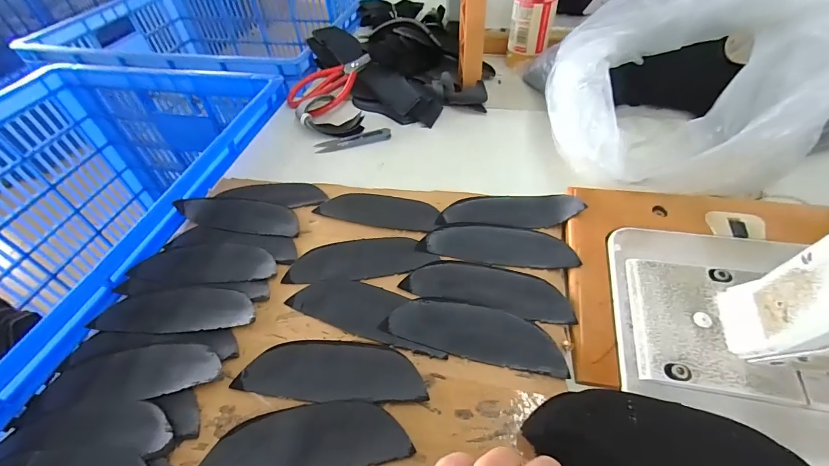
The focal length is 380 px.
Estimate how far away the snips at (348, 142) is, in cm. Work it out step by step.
Endpoints: (318, 149), (391, 132)
Real size ≈ 10.1 cm
Apparent size = √((391 - 318)² + (149 - 132)²) = 75 px
Distance from the camera = focal length × real size / apparent size = 380 × 10.1 / 75 = 51.2 cm
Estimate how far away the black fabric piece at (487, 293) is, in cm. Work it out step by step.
Endpoints: (399, 284), (576, 321)
Real size ≈ 16.1 cm
Apparent size = √((576 - 399)² + (321 - 284)²) = 181 px
Distance from the camera = focal length × real size / apparent size = 380 × 16.1 / 181 = 33.8 cm
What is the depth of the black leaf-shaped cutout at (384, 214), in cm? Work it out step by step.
Endpoints: (314, 209), (437, 225)
Real size ≈ 13.4 cm
Apparent size = √((437 - 314)² + (225 - 209)²) = 124 px
Distance from the camera = focal length × real size / apparent size = 380 × 13.4 / 124 = 41.1 cm
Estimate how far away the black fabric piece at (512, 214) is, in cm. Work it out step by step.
Endpoints: (441, 212), (583, 210)
Real size ≈ 14.6 cm
Apparent size = √((583 - 441)² + (212 - 210)²) = 142 px
Distance from the camera = focal length × real size / apparent size = 380 × 14.6 / 142 = 39.1 cm
